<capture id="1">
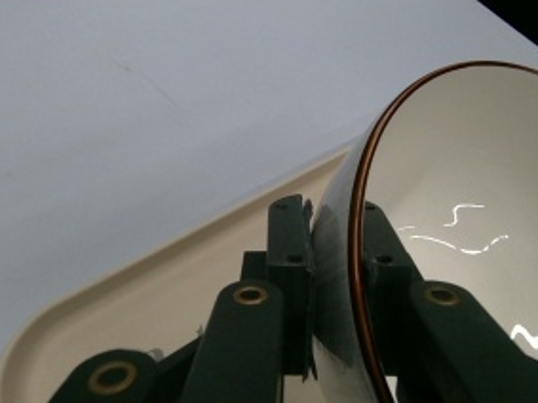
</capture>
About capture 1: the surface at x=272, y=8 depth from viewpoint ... 15 inches
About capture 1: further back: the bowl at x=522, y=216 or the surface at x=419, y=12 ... the surface at x=419, y=12
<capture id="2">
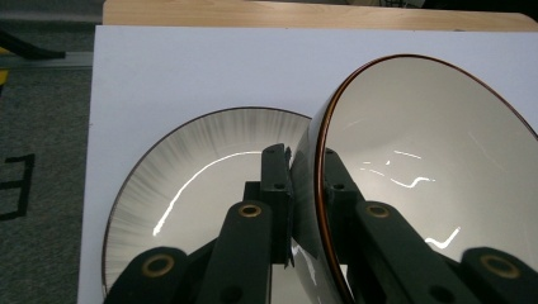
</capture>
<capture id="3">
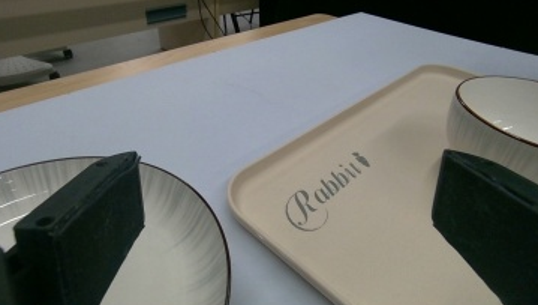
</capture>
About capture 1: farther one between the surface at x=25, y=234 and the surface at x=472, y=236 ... the surface at x=25, y=234
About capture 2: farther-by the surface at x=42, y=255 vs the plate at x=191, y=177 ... 21 inches
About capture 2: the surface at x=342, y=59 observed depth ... 13 inches
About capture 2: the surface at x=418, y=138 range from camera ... 5 inches
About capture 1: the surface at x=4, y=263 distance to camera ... 7 inches
